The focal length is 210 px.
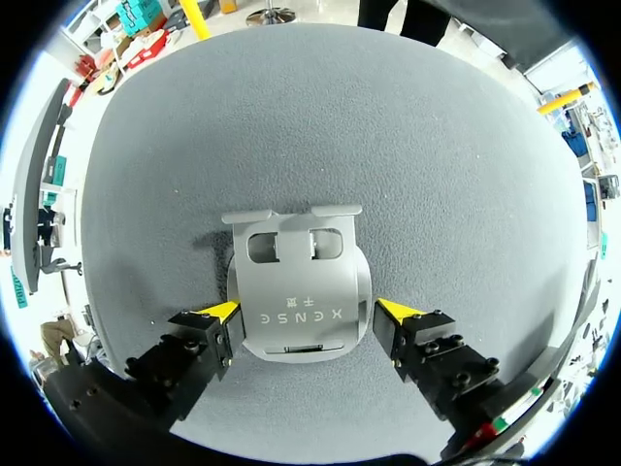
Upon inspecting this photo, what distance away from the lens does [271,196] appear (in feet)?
0.367

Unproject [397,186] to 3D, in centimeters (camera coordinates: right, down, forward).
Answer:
(5.2, -2.5, 11.6)

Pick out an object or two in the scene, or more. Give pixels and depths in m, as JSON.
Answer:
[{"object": "covering", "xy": [320, 127], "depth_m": 0.114}]

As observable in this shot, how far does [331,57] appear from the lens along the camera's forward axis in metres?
0.116

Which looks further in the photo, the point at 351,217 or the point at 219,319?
the point at 351,217

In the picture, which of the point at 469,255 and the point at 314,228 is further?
the point at 469,255

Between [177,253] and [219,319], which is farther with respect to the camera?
[177,253]

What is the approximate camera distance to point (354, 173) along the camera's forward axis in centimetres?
11.5

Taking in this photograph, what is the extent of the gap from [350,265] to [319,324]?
0.034m

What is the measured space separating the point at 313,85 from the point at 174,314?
180mm

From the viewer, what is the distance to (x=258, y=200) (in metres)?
0.111

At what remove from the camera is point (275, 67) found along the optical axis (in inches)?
4.46

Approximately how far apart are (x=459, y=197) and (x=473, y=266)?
0.176 feet

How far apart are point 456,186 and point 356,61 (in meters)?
0.121

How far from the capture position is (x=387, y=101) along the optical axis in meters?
0.117

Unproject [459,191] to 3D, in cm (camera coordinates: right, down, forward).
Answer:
(10.7, -2.6, 11.9)

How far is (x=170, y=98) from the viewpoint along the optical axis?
0.355 ft

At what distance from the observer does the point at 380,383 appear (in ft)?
0.370
